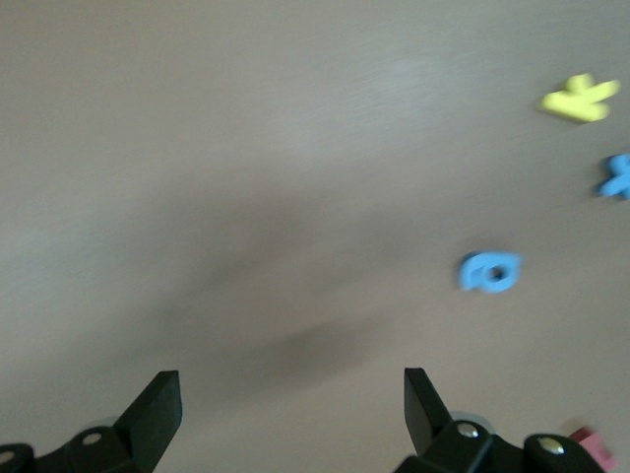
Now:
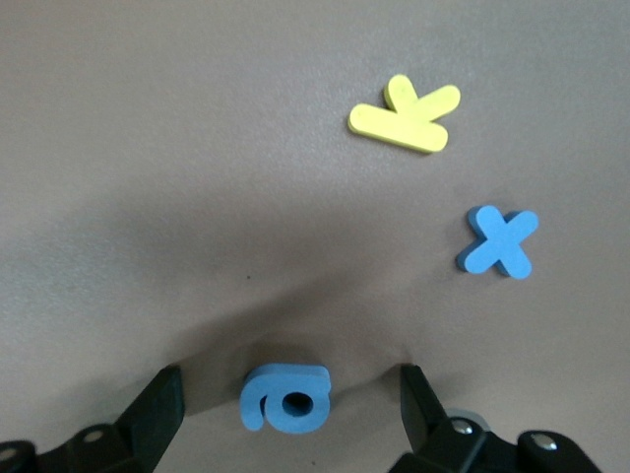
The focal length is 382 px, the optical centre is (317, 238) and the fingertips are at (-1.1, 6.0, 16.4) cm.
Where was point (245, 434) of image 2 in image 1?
[460, 293]
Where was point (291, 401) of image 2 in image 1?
[492, 272]
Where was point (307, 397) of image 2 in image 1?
[503, 269]
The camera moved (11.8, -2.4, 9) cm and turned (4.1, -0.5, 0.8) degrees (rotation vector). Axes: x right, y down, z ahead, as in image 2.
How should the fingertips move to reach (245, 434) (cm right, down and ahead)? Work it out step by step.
Same point in image 1: (460, 293)
Lens distortion: small
With the camera's turn undone = (460, 293) rotated by (-4.1, 0.5, -0.8) degrees = (467, 319)
Shift in x = 467 - 245 = 222 px
Pixels from centre = 467 - 317 = 150 px
Depth = (focal length · move right - pixels from centre · move ahead) / shift = (382 · 11.8 - 150 · 9) / 222 = (4507.6 - 1350) / 222 = 3157.6 / 222 = 14.2 cm
Right of the camera = (x - centre x) · depth / focal length = (245 - 317) · 14.2 / 382 = -2.7 cm
Down from the camera = (y - centre y) · depth / focal length = (434 - 238) · 14.2 / 382 = 7.3 cm
From the fingertips = (right, down, depth) - fingertips = (-2.7, 7.3, 14.2) - (-1.1, 6.0, 16.4) = (-1.6, 1.3, -2.2) cm
Between the fingers? maybe
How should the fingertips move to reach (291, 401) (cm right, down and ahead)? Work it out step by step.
Same point in image 1: (492, 272)
Lens distortion: small
With the camera's turn undone = (492, 272) rotated by (-4.1, 0.5, -0.8) degrees = (498, 297)
Shift in x = 498 - 291 = 207 px
Pixels from centre = 498 - 317 = 181 px
Depth = (focal length · move right - pixels from centre · move ahead) / shift = (382 · 11.8 - 181 · 9) / 207 = (4507.6 - 1629) / 207 = 2878.6 / 207 = 13.9 cm
Right of the camera = (x - centre x) · depth / focal length = (291 - 317) · 13.9 / 382 = -0.9 cm
Down from the camera = (y - centre y) · depth / focal length = (401 - 238) · 13.9 / 382 = 5.9 cm
From the fingertips = (right, down, depth) - fingertips = (-0.9, 5.9, 13.9) - (-1.1, 6.0, 16.4) = (0.2, -0.1, -2.5) cm
Between the fingers? yes
